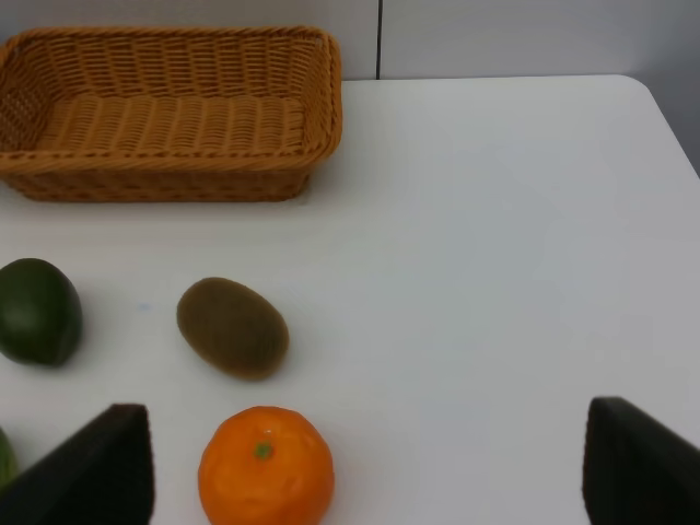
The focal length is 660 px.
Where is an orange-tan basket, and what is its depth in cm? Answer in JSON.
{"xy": [164, 120], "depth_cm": 61.7}
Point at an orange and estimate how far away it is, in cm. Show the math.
Position in the image: (267, 468)
Endpoints: (200, 465), (333, 465)
Span in pixels = 333 − 200 = 133 px
Actual span ≈ 6.9 cm
Distance = focal length × actual span ÷ span in pixels = 660 × 6.9 ÷ 133 = 34.2 cm
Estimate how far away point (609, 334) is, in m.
0.457
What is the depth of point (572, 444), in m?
0.402
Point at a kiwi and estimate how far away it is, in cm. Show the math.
Position in the image: (232, 326)
Endpoints: (183, 294), (283, 361)
Span in pixels = √((283 − 183)² + (361 − 294)²) = 120 px
Actual span ≈ 8.1 cm
Distance = focal length × actual span ÷ span in pixels = 660 × 8.1 ÷ 120 = 44.5 cm
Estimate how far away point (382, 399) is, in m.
0.422
